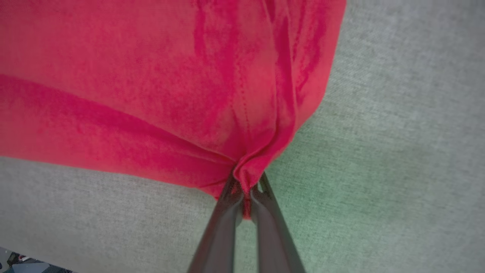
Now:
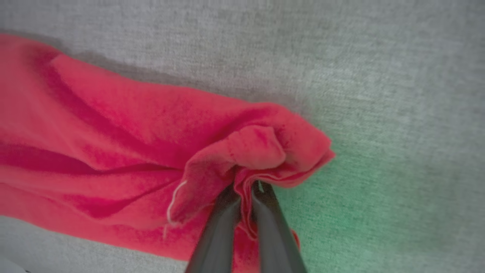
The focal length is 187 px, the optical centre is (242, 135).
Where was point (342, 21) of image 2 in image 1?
out of view
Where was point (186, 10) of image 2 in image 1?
out of view
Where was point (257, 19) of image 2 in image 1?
out of view
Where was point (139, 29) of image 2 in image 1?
out of view
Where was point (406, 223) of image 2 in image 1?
[390, 137]
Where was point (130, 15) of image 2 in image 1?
out of view
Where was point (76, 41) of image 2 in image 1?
out of view
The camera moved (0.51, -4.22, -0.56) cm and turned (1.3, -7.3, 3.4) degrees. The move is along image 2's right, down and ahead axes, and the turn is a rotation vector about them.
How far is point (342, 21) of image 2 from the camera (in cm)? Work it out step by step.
Match in image 1: out of view, so can't triangulate
Depth by eye ≈ 7.4 cm
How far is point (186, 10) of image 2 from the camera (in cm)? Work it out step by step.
Match in image 1: out of view, so can't triangulate
Depth by eye ≈ 8.2 cm
